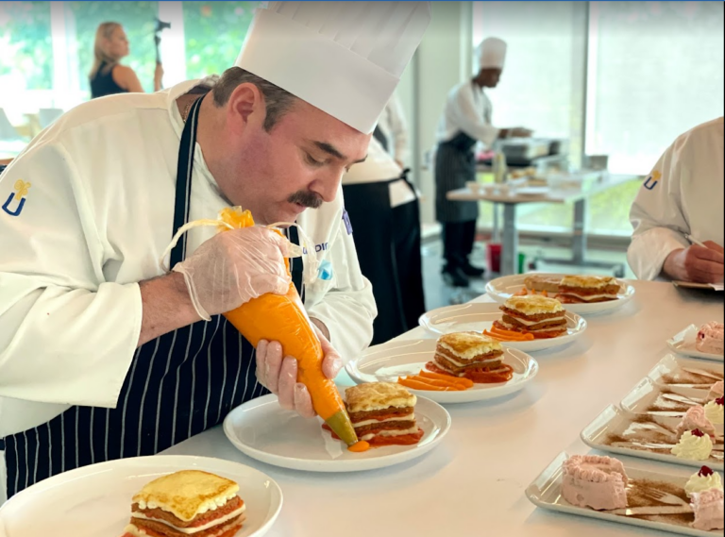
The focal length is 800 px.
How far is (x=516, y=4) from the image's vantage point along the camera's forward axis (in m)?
1.17

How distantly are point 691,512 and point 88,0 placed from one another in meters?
7.04

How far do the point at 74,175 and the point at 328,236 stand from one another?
605mm

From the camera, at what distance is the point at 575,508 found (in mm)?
1120

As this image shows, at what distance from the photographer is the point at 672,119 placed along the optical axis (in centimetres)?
800

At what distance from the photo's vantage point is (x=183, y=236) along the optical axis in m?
1.60

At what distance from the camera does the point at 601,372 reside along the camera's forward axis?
178 cm

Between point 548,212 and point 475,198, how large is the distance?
3558 millimetres

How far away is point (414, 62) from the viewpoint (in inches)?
371

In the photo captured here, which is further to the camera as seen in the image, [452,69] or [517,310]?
[452,69]

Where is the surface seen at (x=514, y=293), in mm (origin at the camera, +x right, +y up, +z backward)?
(461, -78, -2445)

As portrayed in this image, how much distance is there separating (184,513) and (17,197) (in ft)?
2.42

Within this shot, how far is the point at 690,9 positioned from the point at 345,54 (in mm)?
745

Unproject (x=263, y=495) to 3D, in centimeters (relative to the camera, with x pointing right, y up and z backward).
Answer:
(-14, -33, -118)

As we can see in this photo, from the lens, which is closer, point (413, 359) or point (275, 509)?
point (275, 509)

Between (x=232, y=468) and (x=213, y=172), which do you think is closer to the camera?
(x=232, y=468)

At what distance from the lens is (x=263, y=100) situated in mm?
1603

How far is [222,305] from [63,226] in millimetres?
348

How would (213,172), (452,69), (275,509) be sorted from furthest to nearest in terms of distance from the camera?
(452,69) → (213,172) → (275,509)

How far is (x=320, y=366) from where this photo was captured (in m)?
1.42

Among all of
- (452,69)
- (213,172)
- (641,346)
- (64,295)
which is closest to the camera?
(64,295)

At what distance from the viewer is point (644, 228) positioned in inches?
109

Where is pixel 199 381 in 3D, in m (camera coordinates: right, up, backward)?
(-0.32, -0.22, -1.58)
